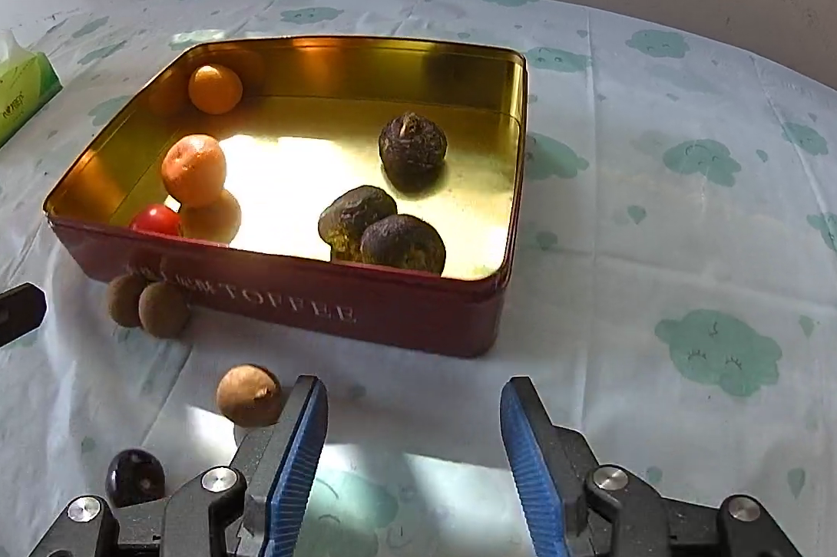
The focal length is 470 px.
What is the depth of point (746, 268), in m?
0.21
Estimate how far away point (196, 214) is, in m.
0.25
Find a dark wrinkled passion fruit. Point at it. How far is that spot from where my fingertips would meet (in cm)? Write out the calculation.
Where the fingertips would meet: pixel (417, 397), depth ≈ 12.9 cm
Dark wrinkled passion fruit: pixel (408, 243), depth ≈ 19.6 cm
Ahead = object depth − fingertip depth = 19.6 − 12.9 = 6.7 cm
Right of the fingertips ≈ -0.3 cm
Down from the fingertips ≈ -4.6 cm
Total distance = √(ahead² + right² + down²) = √(6.7² + (-0.3)² + (-4.6)²) = 8.1 cm
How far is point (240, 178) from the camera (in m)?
0.27
